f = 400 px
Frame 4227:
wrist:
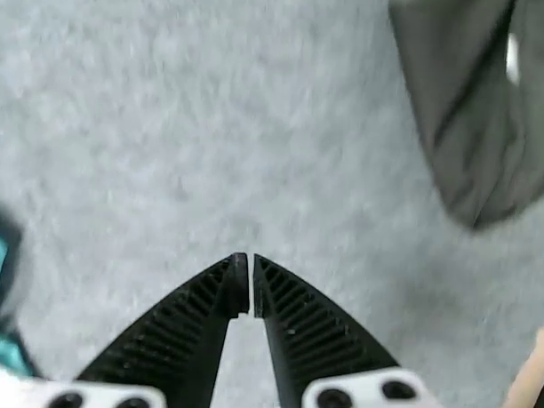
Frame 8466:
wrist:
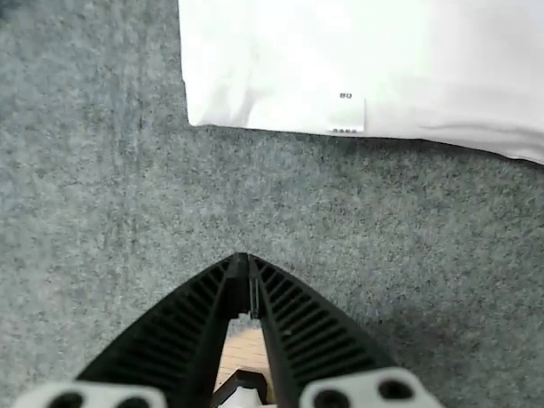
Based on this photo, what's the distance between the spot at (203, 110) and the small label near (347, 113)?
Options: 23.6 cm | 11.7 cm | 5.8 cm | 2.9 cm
5.8 cm
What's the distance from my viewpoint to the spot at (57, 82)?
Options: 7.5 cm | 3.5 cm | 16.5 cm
16.5 cm
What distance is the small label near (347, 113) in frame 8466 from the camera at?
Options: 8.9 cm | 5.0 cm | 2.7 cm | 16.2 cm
16.2 cm
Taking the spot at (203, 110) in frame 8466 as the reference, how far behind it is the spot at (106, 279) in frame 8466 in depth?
2.6 cm
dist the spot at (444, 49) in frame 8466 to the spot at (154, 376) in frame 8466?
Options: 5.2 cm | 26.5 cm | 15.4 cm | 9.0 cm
15.4 cm
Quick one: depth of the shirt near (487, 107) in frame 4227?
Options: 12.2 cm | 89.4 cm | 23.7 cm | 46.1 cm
23.7 cm
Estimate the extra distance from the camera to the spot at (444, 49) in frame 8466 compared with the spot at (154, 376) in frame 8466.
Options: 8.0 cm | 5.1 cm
8.0 cm
